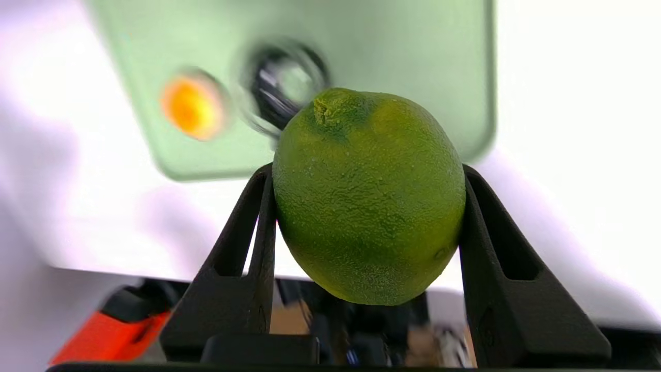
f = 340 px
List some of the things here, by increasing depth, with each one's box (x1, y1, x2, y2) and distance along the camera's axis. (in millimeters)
light green tray: [86, 0, 495, 180], 265 mm
orange round object: [162, 74, 225, 141], 334 mm
red and black object: [51, 279, 188, 365], 499 mm

